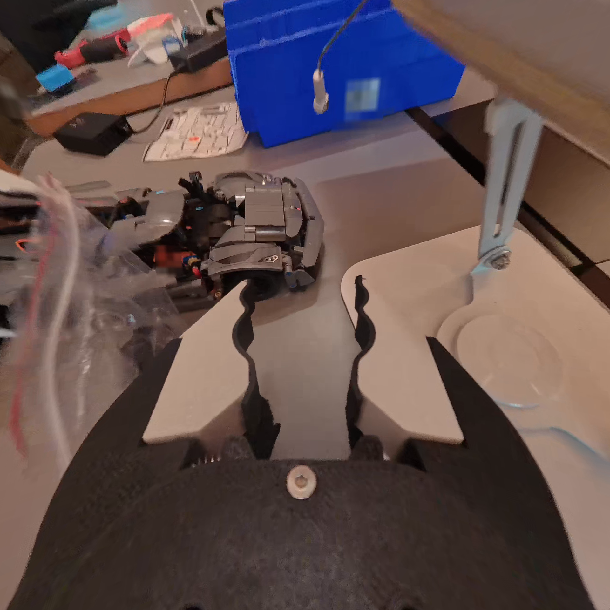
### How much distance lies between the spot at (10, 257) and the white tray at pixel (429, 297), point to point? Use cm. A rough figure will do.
Close to 32 centimeters.

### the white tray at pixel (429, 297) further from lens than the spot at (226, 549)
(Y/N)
Y

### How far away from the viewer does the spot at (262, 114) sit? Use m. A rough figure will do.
It's 0.31 meters away.

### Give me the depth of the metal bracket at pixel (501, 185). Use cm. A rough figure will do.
That's 13 centimeters.

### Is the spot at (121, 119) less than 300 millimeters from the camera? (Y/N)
N

